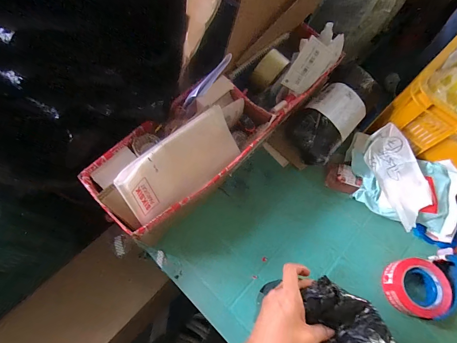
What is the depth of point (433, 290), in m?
0.54
